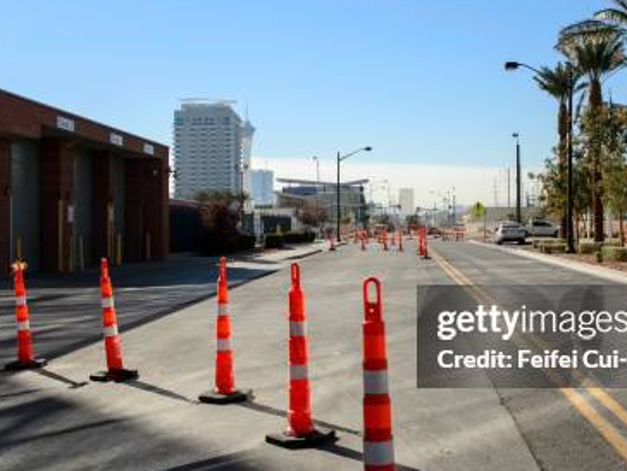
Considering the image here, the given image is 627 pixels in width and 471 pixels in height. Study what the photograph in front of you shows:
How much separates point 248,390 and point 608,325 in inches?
300

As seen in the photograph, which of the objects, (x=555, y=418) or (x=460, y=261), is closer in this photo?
(x=555, y=418)

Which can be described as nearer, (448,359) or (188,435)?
(188,435)

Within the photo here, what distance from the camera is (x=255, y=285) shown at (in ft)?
81.5

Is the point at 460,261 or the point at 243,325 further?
the point at 460,261

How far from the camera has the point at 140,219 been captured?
3863 centimetres

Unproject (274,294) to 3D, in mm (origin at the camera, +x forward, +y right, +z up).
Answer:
(21365, -912, -1377)

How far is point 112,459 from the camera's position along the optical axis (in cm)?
625

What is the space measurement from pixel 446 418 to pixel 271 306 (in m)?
10.9

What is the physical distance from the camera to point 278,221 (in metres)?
76.0

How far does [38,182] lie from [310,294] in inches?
504

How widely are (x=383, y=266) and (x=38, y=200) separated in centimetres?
1241

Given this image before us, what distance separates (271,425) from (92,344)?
6.03m

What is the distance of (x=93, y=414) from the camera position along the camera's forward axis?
7772mm

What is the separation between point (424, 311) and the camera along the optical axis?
52.7 ft

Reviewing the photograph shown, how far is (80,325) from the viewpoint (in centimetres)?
1479

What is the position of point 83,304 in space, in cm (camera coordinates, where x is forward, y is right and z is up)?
(1868, -472, -141)

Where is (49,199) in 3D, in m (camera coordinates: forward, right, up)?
(29.60, -8.62, 1.18)

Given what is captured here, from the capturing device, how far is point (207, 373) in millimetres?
9796

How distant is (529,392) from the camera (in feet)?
27.2

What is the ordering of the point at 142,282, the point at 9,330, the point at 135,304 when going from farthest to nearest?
the point at 142,282 → the point at 135,304 → the point at 9,330

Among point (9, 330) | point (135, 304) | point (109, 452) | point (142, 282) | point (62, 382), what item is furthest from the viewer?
point (142, 282)

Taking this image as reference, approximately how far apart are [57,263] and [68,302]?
11184 mm
